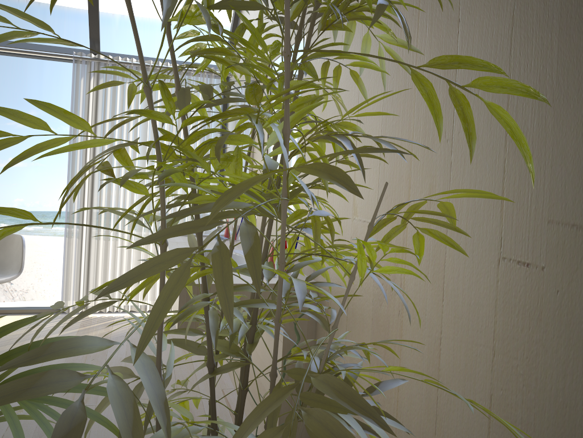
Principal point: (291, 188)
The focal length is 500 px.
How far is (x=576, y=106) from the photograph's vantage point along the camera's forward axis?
0.82m

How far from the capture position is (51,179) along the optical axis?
13.4 meters

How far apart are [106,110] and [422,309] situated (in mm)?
3462

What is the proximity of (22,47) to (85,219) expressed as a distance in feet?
4.74

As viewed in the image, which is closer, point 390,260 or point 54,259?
point 390,260

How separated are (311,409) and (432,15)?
1056 millimetres

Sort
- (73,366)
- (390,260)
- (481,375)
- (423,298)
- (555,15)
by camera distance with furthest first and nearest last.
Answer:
1. (423,298)
2. (481,375)
3. (555,15)
4. (73,366)
5. (390,260)

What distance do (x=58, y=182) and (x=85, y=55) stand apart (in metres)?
10.5

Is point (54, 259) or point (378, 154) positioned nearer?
point (378, 154)

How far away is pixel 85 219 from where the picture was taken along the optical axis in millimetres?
4057

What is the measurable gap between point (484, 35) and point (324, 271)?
61 cm

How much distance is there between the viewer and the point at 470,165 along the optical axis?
42.6 inches

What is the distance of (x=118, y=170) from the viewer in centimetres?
411

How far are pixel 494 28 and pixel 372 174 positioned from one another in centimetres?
62

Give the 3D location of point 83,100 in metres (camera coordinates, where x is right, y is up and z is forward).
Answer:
(-1.67, 0.71, 4.05)

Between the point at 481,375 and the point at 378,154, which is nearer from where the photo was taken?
the point at 481,375

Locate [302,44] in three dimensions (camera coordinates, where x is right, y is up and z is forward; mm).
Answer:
(52, 670, 2351)

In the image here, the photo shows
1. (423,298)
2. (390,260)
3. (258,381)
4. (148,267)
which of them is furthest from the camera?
(258,381)

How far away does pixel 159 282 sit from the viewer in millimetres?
4259

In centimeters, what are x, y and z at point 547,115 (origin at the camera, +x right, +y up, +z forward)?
(45, 13, 88)

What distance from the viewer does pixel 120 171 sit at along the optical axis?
409cm

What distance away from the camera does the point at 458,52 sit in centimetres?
115

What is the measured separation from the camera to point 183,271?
1.46 feet
